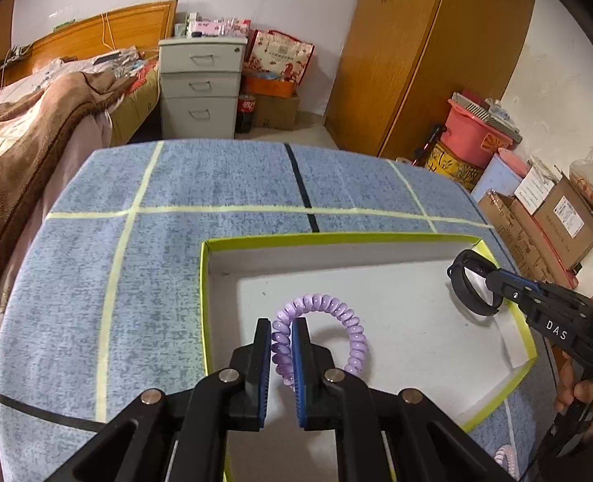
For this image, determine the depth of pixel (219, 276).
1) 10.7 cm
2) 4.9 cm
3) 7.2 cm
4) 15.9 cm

4

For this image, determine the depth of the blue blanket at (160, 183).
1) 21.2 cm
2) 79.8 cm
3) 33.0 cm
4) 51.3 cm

1

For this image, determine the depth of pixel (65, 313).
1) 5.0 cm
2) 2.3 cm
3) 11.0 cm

3

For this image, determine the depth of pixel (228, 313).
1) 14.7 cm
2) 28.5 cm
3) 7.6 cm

1

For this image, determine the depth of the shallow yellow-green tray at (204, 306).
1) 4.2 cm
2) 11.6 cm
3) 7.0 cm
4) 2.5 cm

2

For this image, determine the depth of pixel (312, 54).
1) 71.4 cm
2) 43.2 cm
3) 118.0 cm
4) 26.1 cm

3

